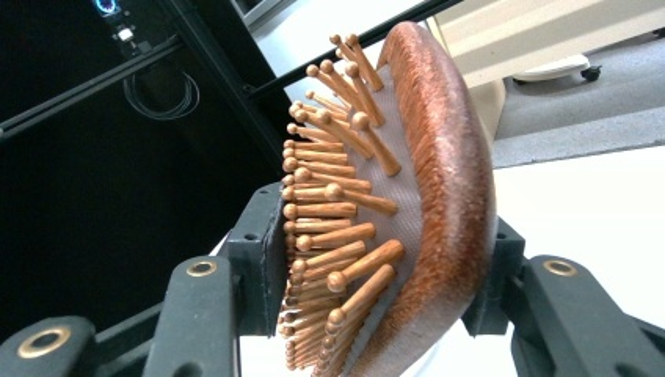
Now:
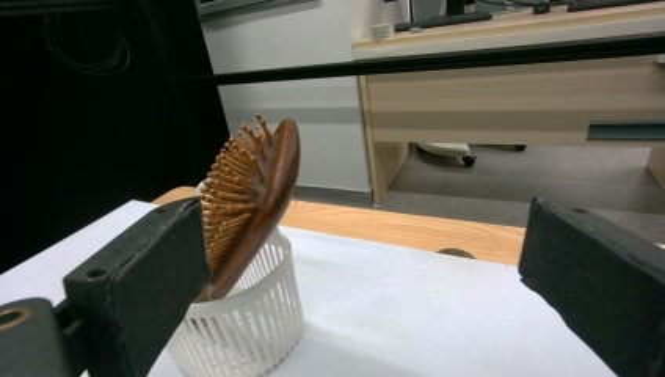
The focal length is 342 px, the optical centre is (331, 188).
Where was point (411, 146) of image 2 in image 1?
[507, 82]
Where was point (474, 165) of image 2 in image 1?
[601, 76]
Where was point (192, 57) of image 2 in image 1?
[251, 69]
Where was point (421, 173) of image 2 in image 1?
[530, 108]
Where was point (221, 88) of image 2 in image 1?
[289, 89]
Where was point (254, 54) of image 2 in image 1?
[309, 43]
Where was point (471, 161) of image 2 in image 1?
[594, 72]
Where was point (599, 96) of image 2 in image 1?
out of view
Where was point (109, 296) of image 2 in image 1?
on the gripper
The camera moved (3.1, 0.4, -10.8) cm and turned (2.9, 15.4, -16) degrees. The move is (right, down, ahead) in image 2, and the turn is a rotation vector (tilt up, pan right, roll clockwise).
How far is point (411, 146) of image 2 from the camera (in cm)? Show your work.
Same point in image 1: (507, 82)
Lens distortion: small
Corrected for the turn = (507, 82) rotated by (-2.9, -15.4, 16) degrees = (419, 145)
Disparity in x = 419 − 411 = 8 px, too small to triangulate
Estimated depth ≈ 210.0 cm
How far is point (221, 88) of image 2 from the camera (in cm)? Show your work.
Same point in image 1: (289, 89)
Lens distortion: small
Corrected for the turn = (289, 89) rotated by (-2.9, -15.4, 16) degrees = (222, 81)
Disparity in y = 81 − 88 = -7 px, too small to triangulate
Estimated depth ≈ 165.4 cm
